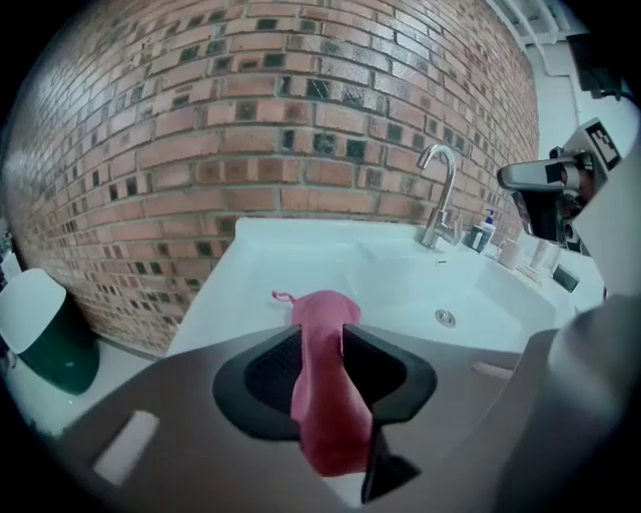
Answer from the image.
For this image, determine the depth of the faucet at pixel column 434, row 228. I need it in mm.
The depth is 359 millimeters.
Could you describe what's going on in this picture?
A gripper is holding a pink cloth in front of a white sink set against a brick wall. A curved metal tap and a few small bottles and other items stand along the sink's edge. A dark green and white container sits on the floor to the left.
Need depth of the surface at column 256, row 239 from the camera. I need it in mm.
Maybe 328 millimeters.
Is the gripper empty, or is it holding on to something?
Holding something
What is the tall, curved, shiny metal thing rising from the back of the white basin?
It is a faucet.
